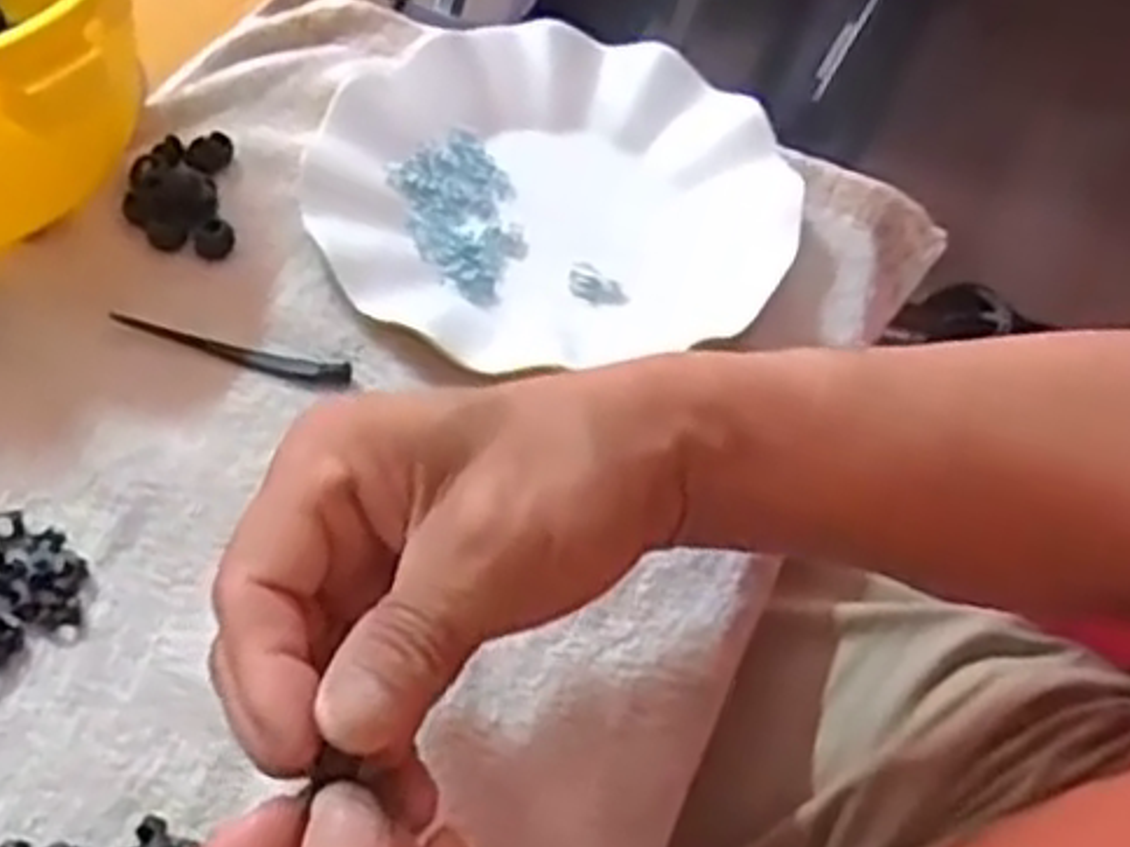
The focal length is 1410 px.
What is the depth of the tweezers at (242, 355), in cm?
48.9
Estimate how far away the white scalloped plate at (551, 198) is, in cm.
55.6
